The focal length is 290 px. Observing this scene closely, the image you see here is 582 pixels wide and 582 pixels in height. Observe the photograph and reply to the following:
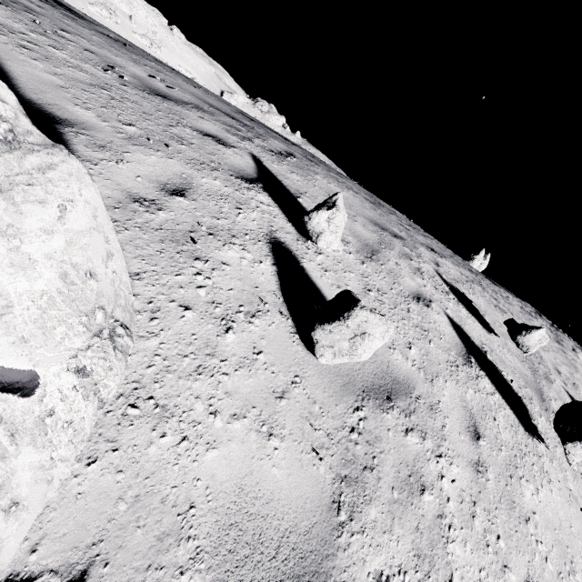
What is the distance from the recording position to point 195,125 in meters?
4.36

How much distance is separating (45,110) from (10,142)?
1658 mm

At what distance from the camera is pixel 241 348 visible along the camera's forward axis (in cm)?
220

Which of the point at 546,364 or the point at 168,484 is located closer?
the point at 168,484

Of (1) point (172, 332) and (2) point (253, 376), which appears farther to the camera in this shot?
(2) point (253, 376)

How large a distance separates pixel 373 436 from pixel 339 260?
222 centimetres

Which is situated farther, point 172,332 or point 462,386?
point 462,386

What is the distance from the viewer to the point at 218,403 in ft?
6.13

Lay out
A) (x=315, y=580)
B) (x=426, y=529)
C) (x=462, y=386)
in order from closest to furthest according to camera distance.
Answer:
(x=315, y=580)
(x=426, y=529)
(x=462, y=386)

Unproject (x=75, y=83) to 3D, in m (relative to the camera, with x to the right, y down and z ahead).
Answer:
(-2.39, -2.30, 3.22)

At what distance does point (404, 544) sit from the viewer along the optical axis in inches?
79.6

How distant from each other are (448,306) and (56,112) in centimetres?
604

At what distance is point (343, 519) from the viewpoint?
6.16 ft

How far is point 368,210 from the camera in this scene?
21.7 ft

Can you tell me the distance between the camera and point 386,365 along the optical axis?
308 centimetres

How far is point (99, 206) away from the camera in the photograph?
164cm

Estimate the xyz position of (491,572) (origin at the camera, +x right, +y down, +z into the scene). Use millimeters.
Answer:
(1597, 2242, 2318)

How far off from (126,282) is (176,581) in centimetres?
155

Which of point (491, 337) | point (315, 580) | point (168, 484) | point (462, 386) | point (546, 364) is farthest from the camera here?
point (546, 364)

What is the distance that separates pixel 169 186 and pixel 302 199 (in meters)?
2.28

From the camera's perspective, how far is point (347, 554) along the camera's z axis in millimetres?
1773

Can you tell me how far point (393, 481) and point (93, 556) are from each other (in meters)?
1.97

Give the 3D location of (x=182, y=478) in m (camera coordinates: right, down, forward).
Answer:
(-0.57, 0.99, 1.53)
